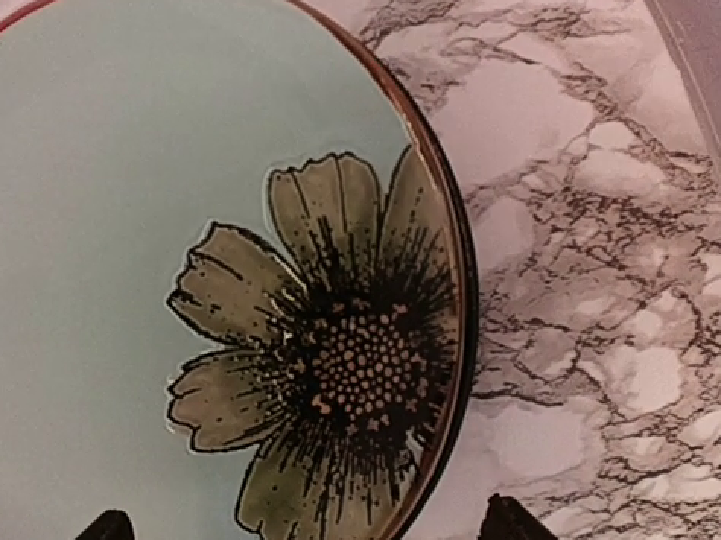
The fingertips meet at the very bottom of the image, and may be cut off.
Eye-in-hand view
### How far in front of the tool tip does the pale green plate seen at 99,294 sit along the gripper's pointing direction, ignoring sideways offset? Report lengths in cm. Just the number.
7

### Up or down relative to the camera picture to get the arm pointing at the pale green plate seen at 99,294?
up

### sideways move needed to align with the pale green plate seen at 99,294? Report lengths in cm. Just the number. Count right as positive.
-6

